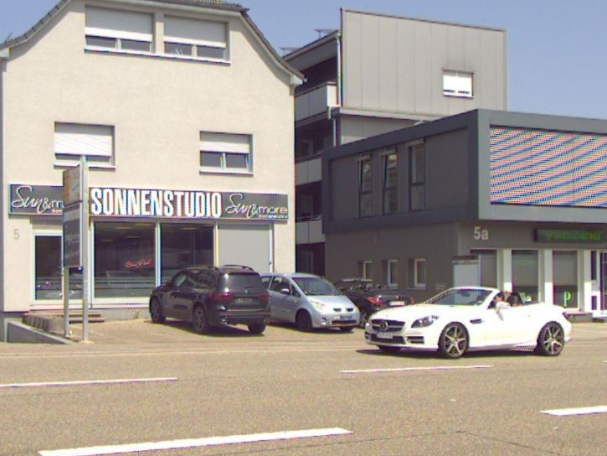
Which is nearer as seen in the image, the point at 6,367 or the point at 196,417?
the point at 196,417

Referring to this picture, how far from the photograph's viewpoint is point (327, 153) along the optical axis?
38.5 metres

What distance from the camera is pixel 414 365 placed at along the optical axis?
12.9 meters

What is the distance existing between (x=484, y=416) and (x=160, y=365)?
466cm

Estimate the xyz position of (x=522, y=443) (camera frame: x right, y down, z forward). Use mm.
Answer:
(1789, 1750, 7415)

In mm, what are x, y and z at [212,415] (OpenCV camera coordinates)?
(-871, 1720, 7836)

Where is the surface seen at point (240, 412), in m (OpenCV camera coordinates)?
(-0.63, 1.78, 8.29)

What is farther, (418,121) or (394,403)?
(418,121)

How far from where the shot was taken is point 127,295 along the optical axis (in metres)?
24.9

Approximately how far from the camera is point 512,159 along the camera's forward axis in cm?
3198

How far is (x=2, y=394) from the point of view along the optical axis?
8.47 meters

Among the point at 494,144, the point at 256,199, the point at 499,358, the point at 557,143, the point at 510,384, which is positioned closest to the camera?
the point at 510,384

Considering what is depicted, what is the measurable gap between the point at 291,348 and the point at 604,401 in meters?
6.17

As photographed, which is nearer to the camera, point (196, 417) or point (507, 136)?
point (196, 417)

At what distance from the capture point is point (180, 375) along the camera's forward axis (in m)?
10.5

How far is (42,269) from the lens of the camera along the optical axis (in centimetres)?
2742

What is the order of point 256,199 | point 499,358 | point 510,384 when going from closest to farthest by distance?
point 510,384 < point 499,358 < point 256,199

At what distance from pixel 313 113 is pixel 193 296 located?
66.9 ft

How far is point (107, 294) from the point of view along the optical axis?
80.6 ft

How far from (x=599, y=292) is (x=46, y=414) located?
31.6 meters

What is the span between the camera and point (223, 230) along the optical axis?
26.9 m

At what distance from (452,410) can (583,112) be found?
27.0 meters

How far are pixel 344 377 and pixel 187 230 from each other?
64.7 ft
